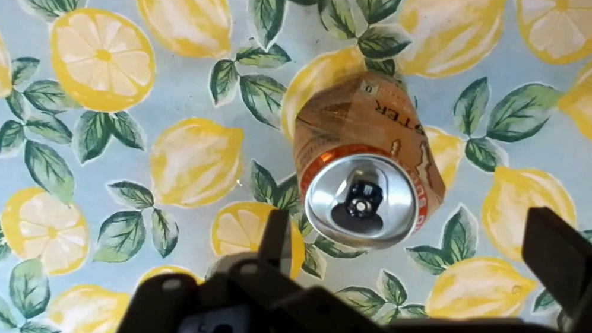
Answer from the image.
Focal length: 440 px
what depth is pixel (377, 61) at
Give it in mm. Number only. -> 313
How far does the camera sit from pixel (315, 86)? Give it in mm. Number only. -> 323
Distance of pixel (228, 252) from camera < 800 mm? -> Yes.
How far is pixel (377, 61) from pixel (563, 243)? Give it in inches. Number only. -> 8.3
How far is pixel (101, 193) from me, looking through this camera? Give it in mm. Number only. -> 368
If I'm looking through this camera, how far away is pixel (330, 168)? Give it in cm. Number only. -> 19.1
